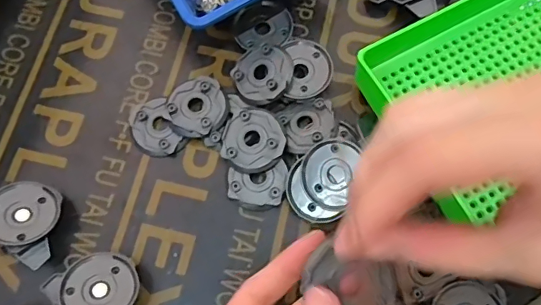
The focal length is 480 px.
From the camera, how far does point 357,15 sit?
0.352 meters

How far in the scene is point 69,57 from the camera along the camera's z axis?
34.5 cm

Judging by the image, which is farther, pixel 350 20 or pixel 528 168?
pixel 350 20

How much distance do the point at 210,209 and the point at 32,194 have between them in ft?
0.361

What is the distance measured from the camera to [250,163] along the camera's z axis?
0.998 feet

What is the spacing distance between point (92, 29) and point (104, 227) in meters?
0.147

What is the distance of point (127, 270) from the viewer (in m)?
0.284

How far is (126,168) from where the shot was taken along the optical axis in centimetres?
31.8

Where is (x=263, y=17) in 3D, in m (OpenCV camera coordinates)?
(-0.005, -0.097, 0.344)

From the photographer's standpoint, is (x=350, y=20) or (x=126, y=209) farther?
(x=350, y=20)

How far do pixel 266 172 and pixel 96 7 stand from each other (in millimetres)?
182

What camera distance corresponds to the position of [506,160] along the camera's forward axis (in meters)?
0.138

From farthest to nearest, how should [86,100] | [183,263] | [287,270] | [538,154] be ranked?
[86,100], [183,263], [287,270], [538,154]

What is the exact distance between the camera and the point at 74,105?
33.4 cm

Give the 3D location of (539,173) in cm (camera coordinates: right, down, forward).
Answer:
(7.7, 0.6, 13.8)

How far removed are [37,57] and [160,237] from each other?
0.163 m

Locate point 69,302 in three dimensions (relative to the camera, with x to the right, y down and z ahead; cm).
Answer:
(-11.1, 8.3, 26.6)

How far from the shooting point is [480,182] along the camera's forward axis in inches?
5.59

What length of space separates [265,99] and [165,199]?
3.60 inches

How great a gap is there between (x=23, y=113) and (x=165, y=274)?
153 mm

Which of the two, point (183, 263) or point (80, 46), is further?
point (80, 46)

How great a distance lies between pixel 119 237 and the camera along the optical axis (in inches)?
11.88

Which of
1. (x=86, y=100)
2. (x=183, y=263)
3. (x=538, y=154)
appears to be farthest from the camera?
(x=86, y=100)
